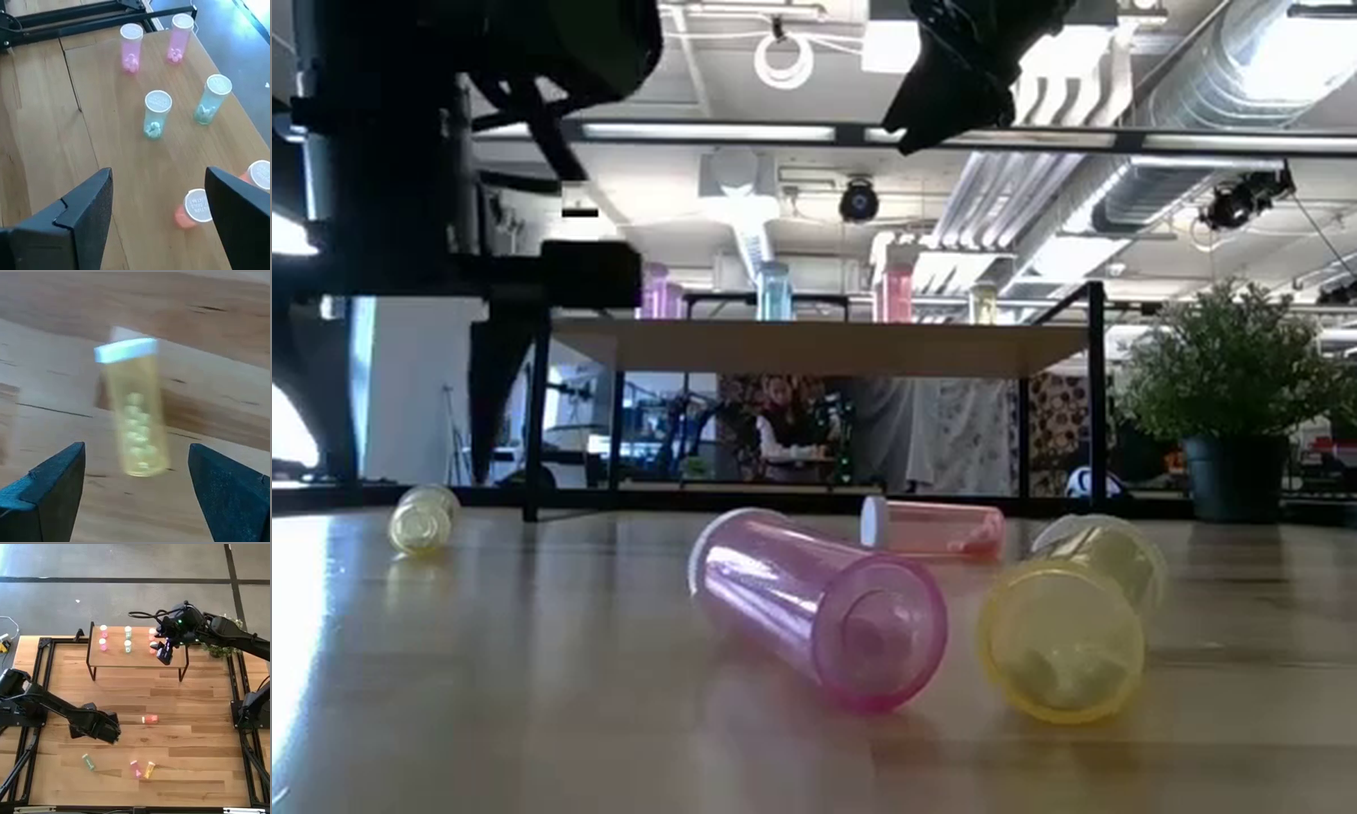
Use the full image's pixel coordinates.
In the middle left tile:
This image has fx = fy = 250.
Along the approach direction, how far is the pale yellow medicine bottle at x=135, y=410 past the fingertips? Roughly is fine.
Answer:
The pale yellow medicine bottle at x=135, y=410 is 1 inch ahead.
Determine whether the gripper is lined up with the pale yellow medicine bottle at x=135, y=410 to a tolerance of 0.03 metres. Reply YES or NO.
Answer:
YES
